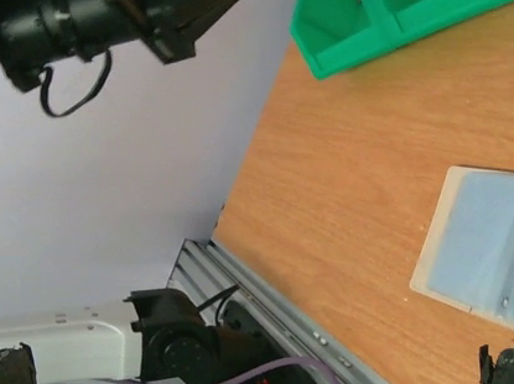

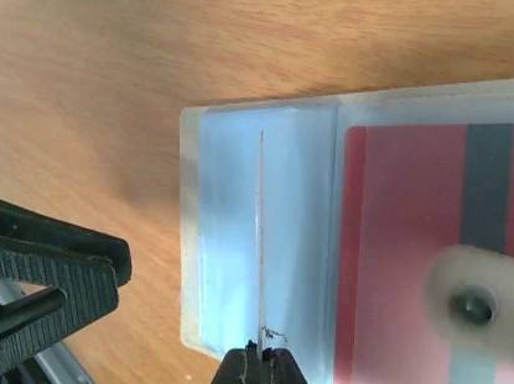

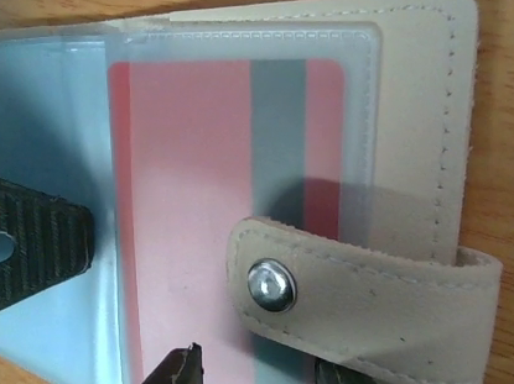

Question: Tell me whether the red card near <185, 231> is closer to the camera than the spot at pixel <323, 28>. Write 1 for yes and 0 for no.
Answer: 0

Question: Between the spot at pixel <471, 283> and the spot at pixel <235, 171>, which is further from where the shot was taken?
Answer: The spot at pixel <235, 171>

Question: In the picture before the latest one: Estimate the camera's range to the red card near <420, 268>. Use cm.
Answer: 13.0 cm

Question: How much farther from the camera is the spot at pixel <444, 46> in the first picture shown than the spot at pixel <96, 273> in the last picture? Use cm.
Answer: 32.2 cm

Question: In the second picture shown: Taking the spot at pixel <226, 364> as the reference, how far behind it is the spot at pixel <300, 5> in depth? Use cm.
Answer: 7.8 cm

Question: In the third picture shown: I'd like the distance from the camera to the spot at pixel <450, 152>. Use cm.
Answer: 7.6 cm

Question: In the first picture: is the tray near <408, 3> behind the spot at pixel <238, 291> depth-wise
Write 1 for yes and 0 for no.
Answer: 0

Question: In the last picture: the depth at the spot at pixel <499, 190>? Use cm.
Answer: 7.8 cm

